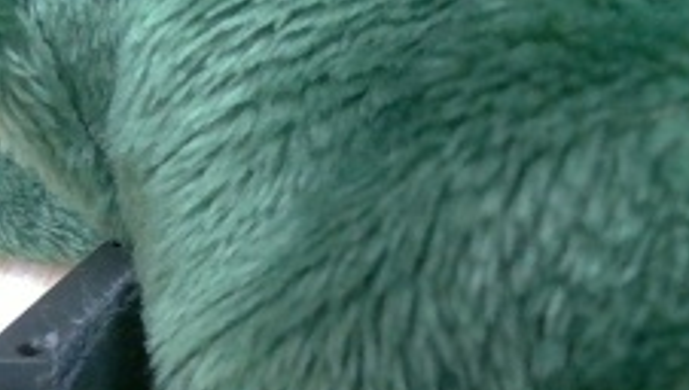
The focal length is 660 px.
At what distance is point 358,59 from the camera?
0.070 metres

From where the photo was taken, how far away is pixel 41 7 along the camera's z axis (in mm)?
87

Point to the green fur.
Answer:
(544, 230)

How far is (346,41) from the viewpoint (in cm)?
7.1

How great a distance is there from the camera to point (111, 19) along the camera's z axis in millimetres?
85

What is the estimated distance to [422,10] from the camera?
70 mm

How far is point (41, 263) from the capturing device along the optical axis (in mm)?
104

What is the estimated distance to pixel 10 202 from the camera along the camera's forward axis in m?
0.104

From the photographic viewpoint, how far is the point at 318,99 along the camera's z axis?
0.070 metres
